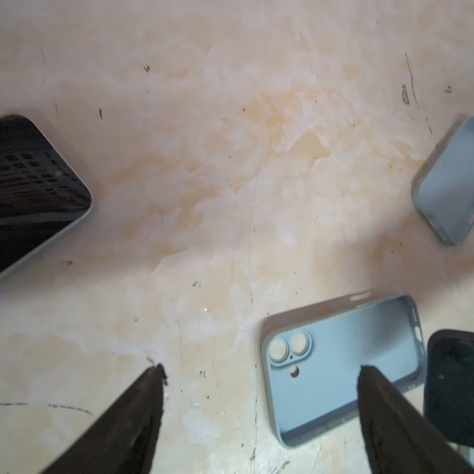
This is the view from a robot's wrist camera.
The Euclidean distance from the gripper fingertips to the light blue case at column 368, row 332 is 172 millimeters.
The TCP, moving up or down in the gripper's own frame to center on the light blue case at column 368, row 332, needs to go 94 millimeters down.
